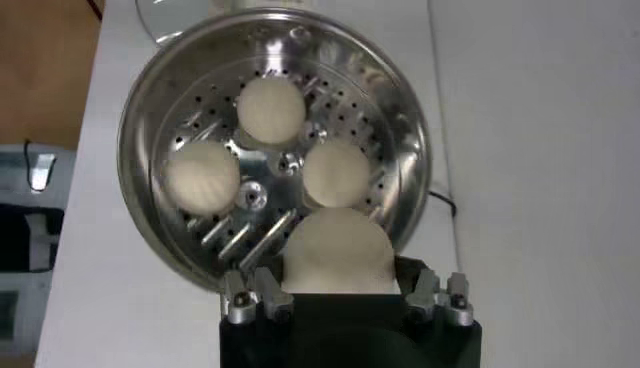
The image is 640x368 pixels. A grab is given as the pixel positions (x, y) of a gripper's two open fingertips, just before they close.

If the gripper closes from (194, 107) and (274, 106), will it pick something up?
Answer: No

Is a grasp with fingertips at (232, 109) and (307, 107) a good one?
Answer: Yes

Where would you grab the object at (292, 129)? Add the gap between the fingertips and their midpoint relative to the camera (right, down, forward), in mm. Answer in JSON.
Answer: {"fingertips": [[231, 111], [309, 115]], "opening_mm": 90, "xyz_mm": [-61, -86, 384]}

